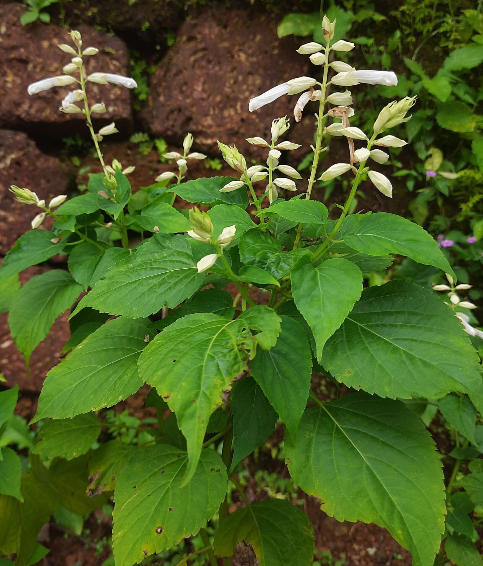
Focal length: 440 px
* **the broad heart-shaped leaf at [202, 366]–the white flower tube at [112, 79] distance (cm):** 31.3
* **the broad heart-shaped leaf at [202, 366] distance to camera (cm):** 21.2
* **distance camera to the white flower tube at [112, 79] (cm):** 40.3
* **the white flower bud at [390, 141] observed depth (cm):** 24.6
